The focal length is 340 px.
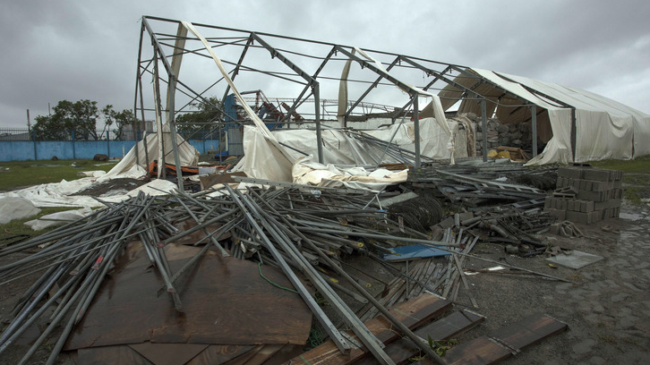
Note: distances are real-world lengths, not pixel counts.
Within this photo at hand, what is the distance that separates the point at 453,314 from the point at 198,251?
8.61 ft

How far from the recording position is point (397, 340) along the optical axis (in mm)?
2750

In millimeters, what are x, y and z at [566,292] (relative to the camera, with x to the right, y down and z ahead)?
(2613, 1199, 3722)

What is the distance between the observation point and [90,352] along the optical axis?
2.47 metres

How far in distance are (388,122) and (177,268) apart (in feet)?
57.3

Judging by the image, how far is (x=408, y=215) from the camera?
228 inches

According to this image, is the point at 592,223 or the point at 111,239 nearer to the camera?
the point at 111,239

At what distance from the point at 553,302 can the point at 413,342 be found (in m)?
1.87

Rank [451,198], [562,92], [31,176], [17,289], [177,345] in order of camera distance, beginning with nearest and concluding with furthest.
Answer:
[177,345]
[17,289]
[451,198]
[31,176]
[562,92]

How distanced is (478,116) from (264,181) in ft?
55.5

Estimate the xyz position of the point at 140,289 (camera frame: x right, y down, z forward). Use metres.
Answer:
(-1.68, 0.97, 3.04)

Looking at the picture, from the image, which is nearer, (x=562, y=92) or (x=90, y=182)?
(x=90, y=182)

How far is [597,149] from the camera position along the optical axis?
17.9m

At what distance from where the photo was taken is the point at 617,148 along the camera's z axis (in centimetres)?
1903

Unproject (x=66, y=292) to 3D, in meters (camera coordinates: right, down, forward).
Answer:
(-2.60, 1.10, 3.35)

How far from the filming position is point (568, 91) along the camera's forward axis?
2157cm

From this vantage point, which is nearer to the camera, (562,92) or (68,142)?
(562,92)

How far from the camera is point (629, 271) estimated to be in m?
4.22

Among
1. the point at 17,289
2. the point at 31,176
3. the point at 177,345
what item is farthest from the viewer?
the point at 31,176

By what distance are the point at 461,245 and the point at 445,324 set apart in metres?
2.23

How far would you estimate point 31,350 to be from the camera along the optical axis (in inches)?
101

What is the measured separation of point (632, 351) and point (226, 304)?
323cm

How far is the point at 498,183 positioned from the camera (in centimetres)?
845
